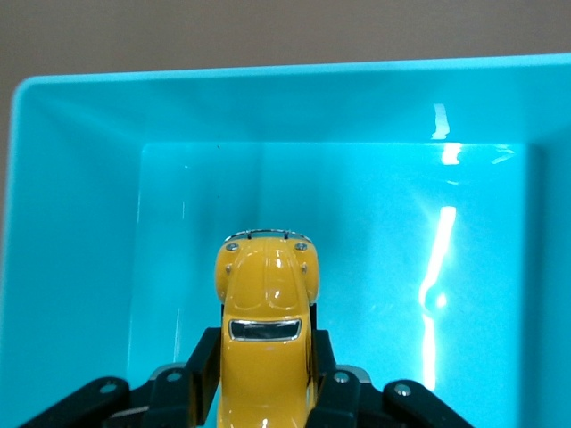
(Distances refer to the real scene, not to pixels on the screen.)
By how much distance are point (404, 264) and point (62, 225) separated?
228 millimetres

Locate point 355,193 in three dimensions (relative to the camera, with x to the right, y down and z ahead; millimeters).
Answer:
(46, -17, 238)

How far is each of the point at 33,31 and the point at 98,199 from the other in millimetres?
186

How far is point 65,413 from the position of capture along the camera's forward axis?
0.097 meters

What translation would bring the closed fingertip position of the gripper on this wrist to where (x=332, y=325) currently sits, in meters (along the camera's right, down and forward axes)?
(0.041, 0.013, 0.076)

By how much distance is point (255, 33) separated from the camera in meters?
0.261

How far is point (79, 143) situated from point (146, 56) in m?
0.097

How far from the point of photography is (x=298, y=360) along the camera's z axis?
13.9 centimetres

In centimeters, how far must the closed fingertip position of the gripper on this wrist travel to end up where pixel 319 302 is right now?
8.5

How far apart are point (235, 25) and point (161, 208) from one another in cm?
15.2

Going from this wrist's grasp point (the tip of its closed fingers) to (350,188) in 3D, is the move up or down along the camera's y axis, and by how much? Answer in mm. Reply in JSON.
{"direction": "up", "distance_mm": 82}

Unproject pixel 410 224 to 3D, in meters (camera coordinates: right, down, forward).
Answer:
(0.082, 0.004, 0.232)

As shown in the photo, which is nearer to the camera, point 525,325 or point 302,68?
point 302,68

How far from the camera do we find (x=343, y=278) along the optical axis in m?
0.239

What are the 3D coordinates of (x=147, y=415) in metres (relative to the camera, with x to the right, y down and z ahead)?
(-0.037, 0.052, 0.091)

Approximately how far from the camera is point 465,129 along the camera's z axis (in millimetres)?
209

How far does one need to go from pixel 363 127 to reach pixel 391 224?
67mm

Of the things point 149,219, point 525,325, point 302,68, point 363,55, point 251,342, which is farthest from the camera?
point 149,219

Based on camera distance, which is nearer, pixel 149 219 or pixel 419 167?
pixel 419 167

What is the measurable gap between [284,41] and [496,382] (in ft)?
0.901

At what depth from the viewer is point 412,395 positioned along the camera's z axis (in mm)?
103

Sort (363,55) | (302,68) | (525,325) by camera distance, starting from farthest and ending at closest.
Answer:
1. (363,55)
2. (525,325)
3. (302,68)

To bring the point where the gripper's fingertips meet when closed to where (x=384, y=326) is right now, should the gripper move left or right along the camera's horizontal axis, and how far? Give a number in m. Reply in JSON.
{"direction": "right", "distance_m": 0.076}

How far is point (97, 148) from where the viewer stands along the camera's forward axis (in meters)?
0.247

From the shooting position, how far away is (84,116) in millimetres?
231

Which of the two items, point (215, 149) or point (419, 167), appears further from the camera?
point (215, 149)

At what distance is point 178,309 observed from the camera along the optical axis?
26.1 cm
